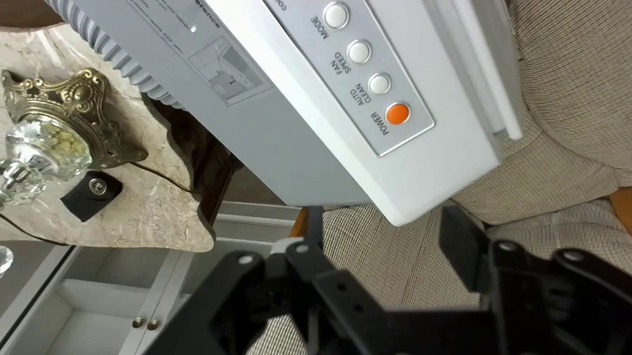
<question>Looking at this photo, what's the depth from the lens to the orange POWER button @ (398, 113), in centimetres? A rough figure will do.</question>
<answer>25 centimetres</answer>
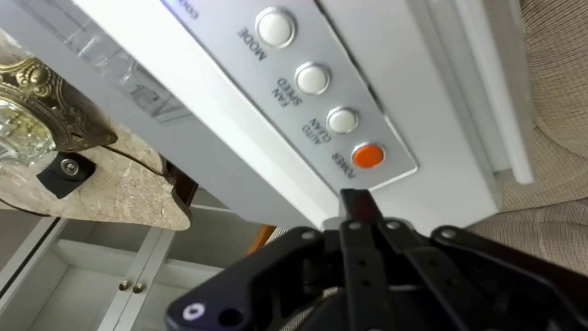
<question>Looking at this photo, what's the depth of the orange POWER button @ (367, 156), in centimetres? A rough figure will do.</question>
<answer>17 centimetres</answer>
